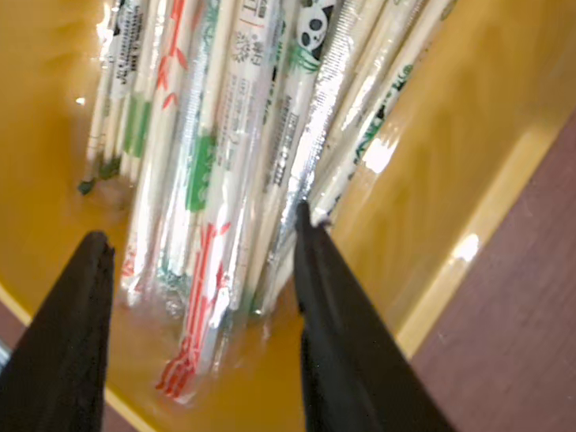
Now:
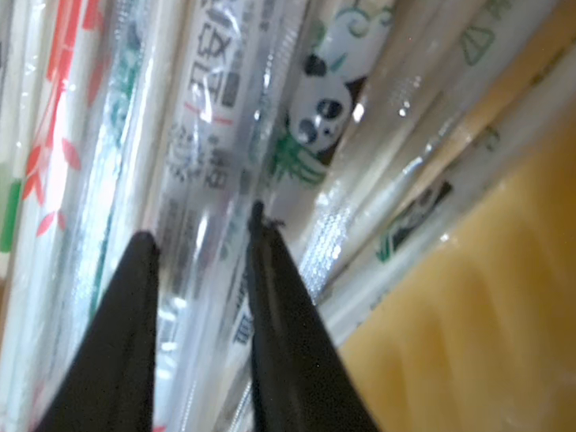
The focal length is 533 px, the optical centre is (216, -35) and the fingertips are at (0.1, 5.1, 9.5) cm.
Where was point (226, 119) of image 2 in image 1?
[260, 25]
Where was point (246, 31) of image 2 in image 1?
out of view
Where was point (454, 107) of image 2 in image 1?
[390, 30]
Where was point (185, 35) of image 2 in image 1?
out of view
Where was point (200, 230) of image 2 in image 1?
[248, 91]
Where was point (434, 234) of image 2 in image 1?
[394, 111]
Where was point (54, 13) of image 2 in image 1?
out of view
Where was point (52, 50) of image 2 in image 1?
[173, 1]
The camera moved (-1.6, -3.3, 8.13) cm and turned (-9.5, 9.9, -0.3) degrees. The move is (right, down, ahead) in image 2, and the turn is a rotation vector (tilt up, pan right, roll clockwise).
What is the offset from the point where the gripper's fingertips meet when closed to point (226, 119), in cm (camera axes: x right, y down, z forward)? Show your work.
Match in image 1: (260, 25)
Lens distortion: small
Without the rotation = (260, 25) rotated by (9.5, -9.9, 0.3) degrees = (167, -64)
Shift in y = -64 − 119 = -183 px
Pixels from centre = -64 − (-35) = -29 px
Depth = (focal length × move down − pixels from centre × move ahead) ÷ shift = (533 × (-3.3) − (-29) × 8.13) ÷ (-183) = (-1758.9 − (-235.77)) ÷ (-183) = -1523.13 ÷ (-183) = 8.3 cm
Right of the camera ≈ 0.2 cm
Down from the camera ≈ 2.2 cm
Offset = (right, down, depth) − fingertips = (0.2, 2.2, 8.3) − (0.1, 5.1, 9.5) = (0.1, -2.9, -1.2) cm
Between the fingers? no
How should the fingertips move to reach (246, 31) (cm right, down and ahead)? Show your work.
Match in image 1: out of view, so can't triangulate
Depth by eye ≈ 8.2 cm
Right of the camera = (x − centre x) × depth ÷ focal length = (246 − 216) × 8.2 ÷ 533 = 0.5 cm
Down from the camera = (y − centre y) × depth ÷ focal length = (31 − (-35)) × 8.2 ÷ 533 = 1.0 cm
Offset = (right, down, depth) − fingertips = (0.5, 1.0, 8.2) − (0.1, 5.1, 9.5) = (0.4, -4.1, -1.3) cm
Between the fingers? no
